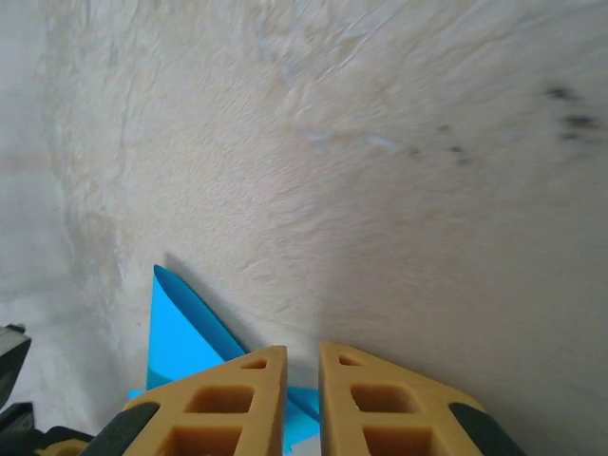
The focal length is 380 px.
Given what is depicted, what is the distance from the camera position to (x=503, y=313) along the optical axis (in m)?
0.066

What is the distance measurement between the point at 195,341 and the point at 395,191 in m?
0.090

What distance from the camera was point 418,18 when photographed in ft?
0.219

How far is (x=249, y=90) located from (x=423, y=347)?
7.6 centimetres

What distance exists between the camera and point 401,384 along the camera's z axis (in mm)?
71

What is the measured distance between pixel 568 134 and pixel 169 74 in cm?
11.3

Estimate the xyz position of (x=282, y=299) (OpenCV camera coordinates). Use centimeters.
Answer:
(-0.5, 2.1, 10.5)

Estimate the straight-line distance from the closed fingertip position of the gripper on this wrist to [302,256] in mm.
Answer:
26

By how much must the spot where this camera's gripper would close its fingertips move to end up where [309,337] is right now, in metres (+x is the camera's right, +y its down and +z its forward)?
(0.001, -0.004, 0.007)

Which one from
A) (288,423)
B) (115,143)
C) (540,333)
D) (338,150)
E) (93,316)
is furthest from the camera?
(93,316)

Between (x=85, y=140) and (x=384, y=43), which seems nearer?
(x=384, y=43)

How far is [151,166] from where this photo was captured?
0.142 m

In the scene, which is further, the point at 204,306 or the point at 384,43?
the point at 204,306

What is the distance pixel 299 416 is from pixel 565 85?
0.313ft

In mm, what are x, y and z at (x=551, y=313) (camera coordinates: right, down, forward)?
(41, 14, 61)

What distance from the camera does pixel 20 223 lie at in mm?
308

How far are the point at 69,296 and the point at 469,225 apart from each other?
0.263 meters

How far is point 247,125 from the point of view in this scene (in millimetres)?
102

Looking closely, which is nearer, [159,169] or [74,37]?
[159,169]

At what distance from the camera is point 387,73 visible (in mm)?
73

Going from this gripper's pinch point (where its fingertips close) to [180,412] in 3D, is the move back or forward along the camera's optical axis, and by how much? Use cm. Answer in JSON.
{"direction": "back", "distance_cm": 3.2}

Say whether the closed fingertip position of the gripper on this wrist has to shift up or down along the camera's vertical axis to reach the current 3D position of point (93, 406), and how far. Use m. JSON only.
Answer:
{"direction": "down", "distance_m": 0.090}

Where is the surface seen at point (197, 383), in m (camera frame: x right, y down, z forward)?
(-0.020, 0.030, 0.071)

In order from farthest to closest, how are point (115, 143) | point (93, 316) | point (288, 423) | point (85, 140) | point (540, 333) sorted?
point (93, 316)
point (85, 140)
point (115, 143)
point (288, 423)
point (540, 333)

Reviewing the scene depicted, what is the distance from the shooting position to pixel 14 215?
316 millimetres

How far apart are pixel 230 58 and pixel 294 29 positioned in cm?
2.4

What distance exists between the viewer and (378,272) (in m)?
0.082
